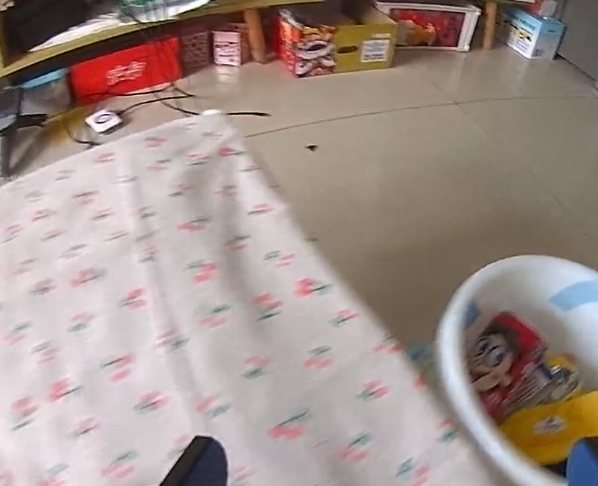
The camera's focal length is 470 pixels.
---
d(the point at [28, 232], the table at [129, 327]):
135 mm
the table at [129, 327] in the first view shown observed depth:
251 mm
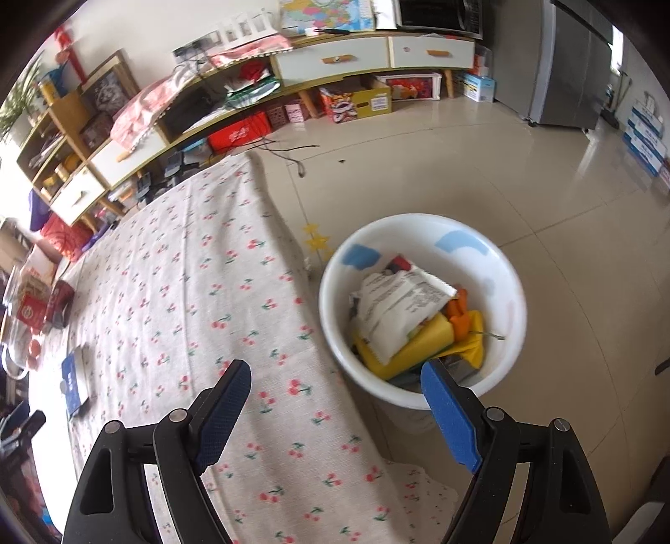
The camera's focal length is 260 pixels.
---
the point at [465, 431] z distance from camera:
66 mm
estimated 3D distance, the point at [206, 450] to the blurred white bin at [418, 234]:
267 mm
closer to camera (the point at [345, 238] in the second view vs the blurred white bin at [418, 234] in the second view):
the blurred white bin at [418, 234] in the second view
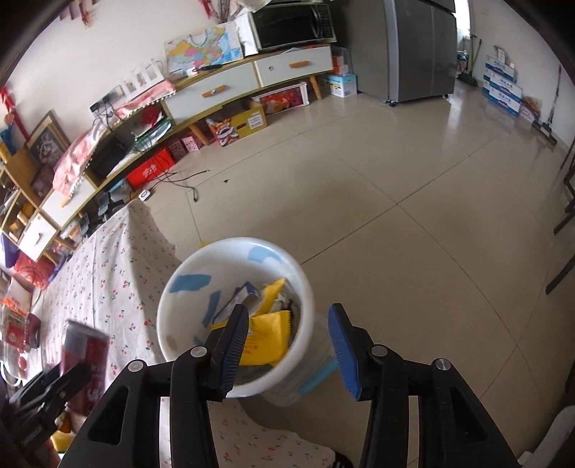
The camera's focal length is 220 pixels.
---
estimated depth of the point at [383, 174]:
722 mm
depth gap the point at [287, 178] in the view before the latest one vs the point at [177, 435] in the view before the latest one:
739 mm
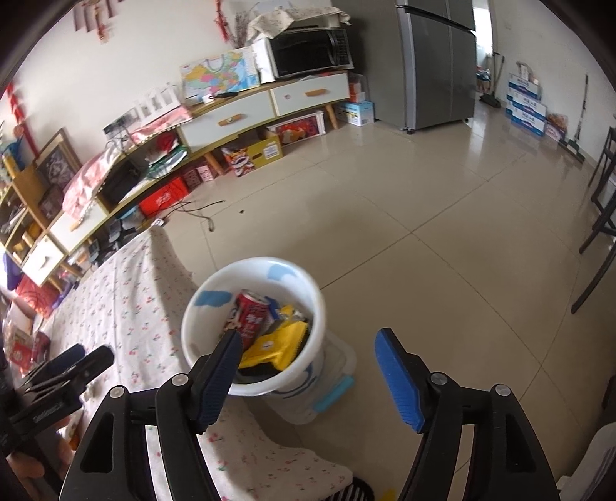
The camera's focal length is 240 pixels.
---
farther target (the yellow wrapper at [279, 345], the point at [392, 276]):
the point at [392, 276]
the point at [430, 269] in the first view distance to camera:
703 mm
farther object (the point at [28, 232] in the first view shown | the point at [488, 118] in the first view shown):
the point at [488, 118] in the first view shown
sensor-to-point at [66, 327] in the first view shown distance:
252 mm
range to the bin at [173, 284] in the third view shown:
256 mm
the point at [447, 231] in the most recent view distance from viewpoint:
693 mm
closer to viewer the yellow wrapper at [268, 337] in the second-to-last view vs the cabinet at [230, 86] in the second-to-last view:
the yellow wrapper
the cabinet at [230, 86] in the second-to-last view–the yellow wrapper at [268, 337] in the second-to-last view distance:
1141 mm
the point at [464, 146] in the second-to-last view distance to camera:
753 mm
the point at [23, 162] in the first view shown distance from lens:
930 mm
